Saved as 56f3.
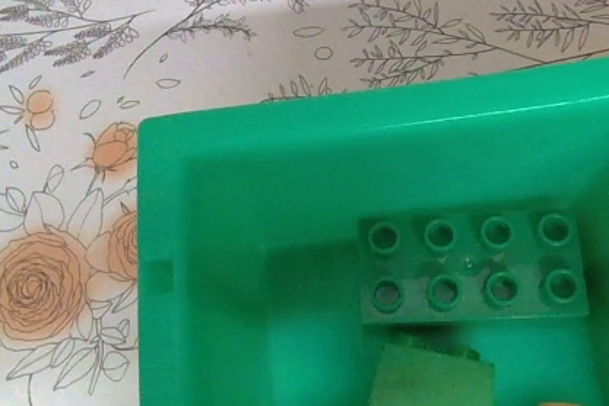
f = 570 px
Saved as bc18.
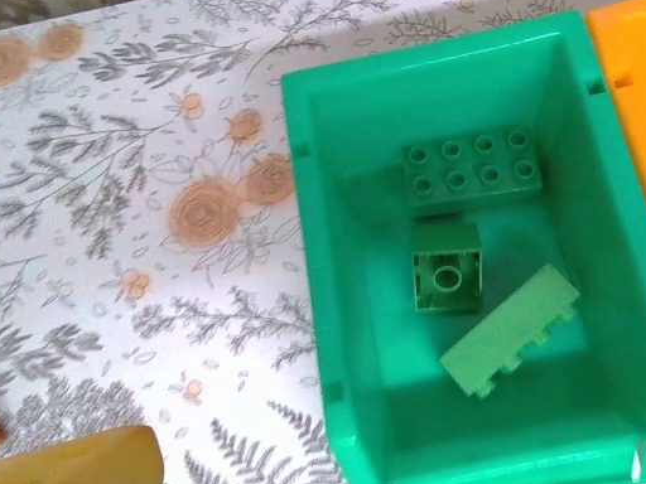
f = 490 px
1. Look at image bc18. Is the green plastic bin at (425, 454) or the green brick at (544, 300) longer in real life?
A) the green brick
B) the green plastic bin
B)
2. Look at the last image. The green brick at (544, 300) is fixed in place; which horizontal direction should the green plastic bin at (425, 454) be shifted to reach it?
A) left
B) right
B)
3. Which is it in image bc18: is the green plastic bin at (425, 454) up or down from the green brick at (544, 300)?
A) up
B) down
B)
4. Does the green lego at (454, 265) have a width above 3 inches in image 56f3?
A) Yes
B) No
B)
